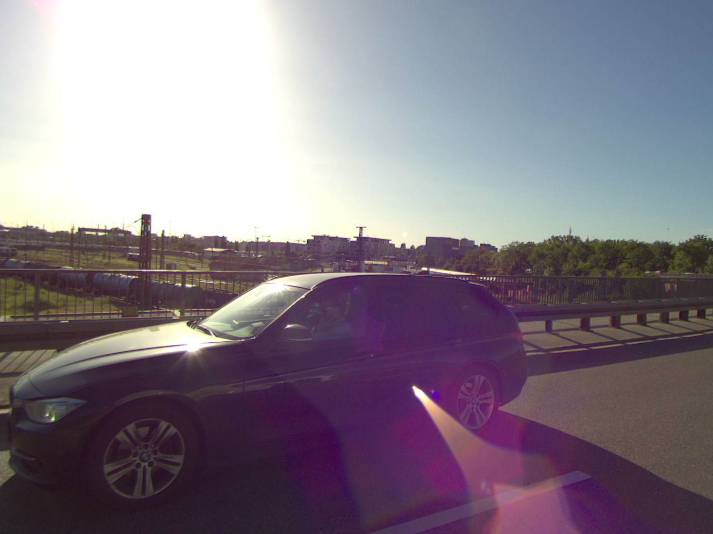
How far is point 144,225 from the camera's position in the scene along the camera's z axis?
2472 cm

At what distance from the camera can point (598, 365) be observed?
7.32m

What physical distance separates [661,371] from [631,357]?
4.29 feet

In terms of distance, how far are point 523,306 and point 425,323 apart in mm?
1234

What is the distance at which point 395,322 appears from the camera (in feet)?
12.4

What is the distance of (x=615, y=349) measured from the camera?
9.03m

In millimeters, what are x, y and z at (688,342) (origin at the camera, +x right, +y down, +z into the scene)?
(6923, 1509, 10191)

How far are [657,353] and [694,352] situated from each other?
2.11 ft

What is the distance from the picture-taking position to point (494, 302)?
4.72 metres

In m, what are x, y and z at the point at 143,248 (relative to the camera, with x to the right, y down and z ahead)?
(-11.20, -0.94, 24.79)

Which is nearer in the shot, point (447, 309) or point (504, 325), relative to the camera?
point (447, 309)

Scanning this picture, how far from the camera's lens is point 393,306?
4460 mm

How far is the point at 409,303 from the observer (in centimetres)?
461

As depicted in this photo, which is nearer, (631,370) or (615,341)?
(631,370)

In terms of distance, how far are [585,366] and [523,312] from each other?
3.10 meters

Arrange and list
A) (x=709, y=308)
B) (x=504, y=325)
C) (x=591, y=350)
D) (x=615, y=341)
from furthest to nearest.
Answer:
(x=709, y=308), (x=615, y=341), (x=591, y=350), (x=504, y=325)

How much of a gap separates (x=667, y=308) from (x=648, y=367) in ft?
33.7

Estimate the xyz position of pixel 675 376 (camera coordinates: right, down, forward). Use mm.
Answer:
(4355, 1448, 6682)

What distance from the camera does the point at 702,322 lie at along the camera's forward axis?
13.4m

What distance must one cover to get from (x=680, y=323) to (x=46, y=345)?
14.4m

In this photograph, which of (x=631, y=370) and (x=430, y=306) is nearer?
(x=430, y=306)

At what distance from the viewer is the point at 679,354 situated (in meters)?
8.63

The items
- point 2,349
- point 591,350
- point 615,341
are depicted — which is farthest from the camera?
point 615,341
